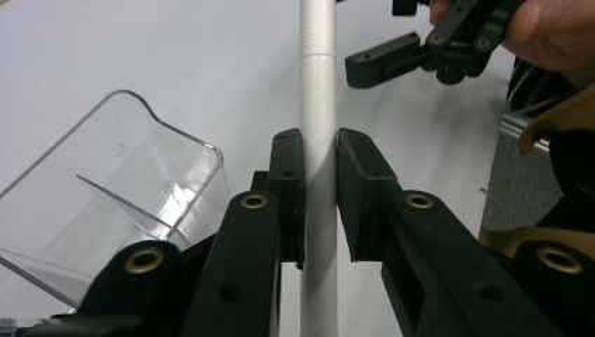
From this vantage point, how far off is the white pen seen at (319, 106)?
9.3 cm
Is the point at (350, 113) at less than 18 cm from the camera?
no
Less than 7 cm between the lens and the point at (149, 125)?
no
